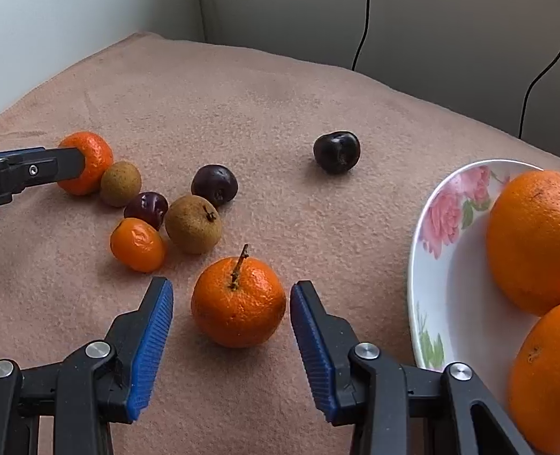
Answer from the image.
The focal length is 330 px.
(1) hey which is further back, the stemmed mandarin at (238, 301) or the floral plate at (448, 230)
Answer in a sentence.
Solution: The more distant is the floral plate.
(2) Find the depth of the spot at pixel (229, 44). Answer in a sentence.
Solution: I'd estimate 47.1 centimetres.
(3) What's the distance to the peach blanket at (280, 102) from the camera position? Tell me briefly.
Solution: 24.2 centimetres from the camera.
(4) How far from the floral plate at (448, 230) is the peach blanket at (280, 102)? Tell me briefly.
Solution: Roughly 16.1 centimetres in a straight line.
